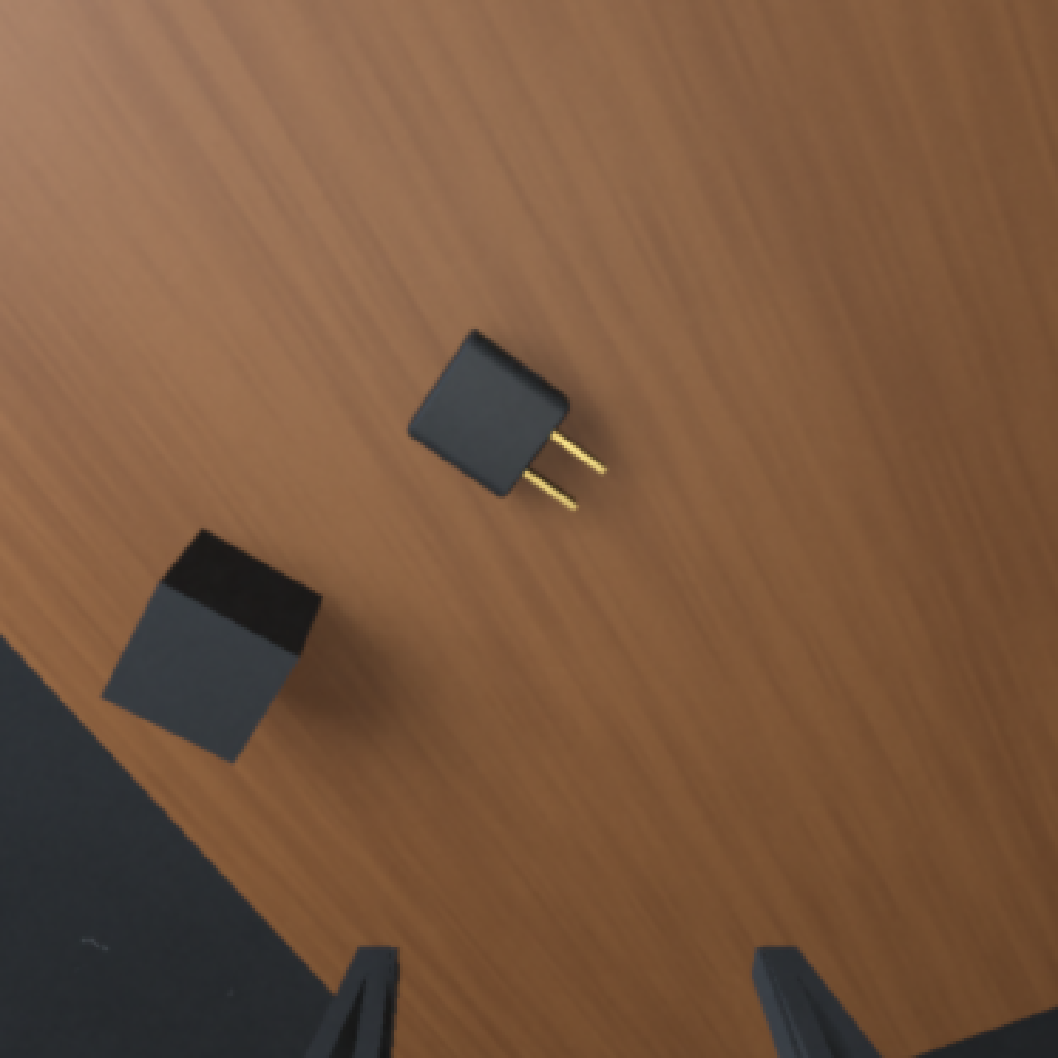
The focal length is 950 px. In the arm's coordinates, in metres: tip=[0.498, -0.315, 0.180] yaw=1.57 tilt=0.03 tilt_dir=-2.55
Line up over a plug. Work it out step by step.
Plug: pixel (494, 418)
Going straight down, the gripper lands at: (524, 474)
Offset right in the image: about -0.009 m
Offset up in the image: about 0.017 m
Image right, in the arm's axes = (cos(yaw), sin(yaw)) = (cos(1.57), sin(1.57)) = (0.001, 1.000)
Image up, in the arm's axes = (-sin(yaw), cos(yaw)) = (-1.000, 0.001)
Move = offset right * image right + offset up * image up = -0.009 * (0.001, 1.000) + 0.017 * (-1.000, 0.001) = (-0.017, -0.009) m
Goal = tip + move = (0.498, -0.315) + (-0.017, -0.009) = (0.481, -0.324) m
Distance to move = sqrt((-0.017)^2 + (-0.009)^2) = 0.019 m
Lined up before the move (within 0.02 m)? 0.019 < 0.02, so yes
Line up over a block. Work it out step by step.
Block: pixel (214, 645)
Going straight down, the gripper lands at: (524, 474)
Offset right in the image: about -0.084 m
Offset up in the image: about -0.036 m
Image right, in the arm's axes = (cos(yaw), sin(yaw)) = (cos(1.57), sin(1.57)) = (0.001, 1.000)
Image up, in the arm's axes = (-sin(yaw), cos(yaw)) = (-1.000, 0.001)
Move = offset right * image right + offset up * image up = -0.084 * (0.001, 1.000) + (-0.036) * (-1.000, 0.001) = (0.036, -0.084) m
Goal = tip + move = (0.498, -0.315) + (0.036, -0.084) = (0.534, -0.399) m
Distance to move = sqrt(0.036^2 + (-0.084)^2) = 0.091 m
Lined up before the move (within 0.02 m)? 0.091 >= 0.02, so no
